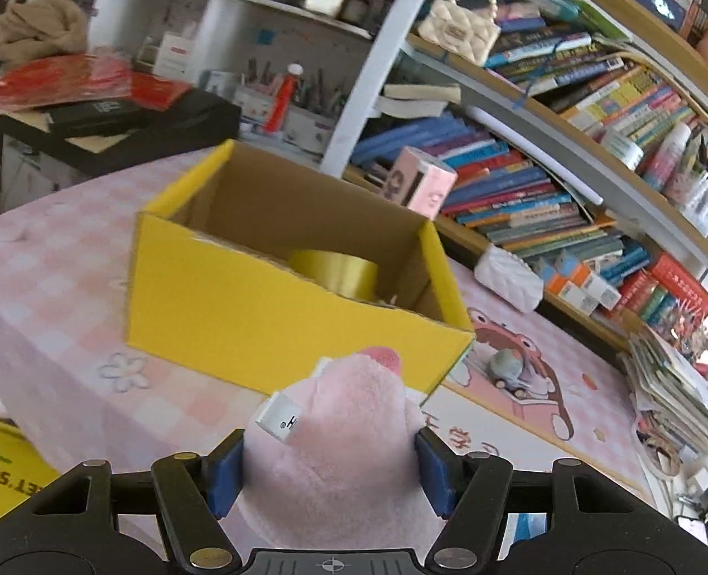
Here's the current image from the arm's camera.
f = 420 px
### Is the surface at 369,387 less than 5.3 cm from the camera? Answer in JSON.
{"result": false}

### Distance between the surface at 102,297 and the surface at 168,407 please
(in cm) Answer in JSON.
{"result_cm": 12.8}

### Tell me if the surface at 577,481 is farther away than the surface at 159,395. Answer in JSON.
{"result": false}

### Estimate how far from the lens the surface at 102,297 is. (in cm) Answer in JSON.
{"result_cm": 31.4}

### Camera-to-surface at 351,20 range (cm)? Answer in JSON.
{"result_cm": 69.5}

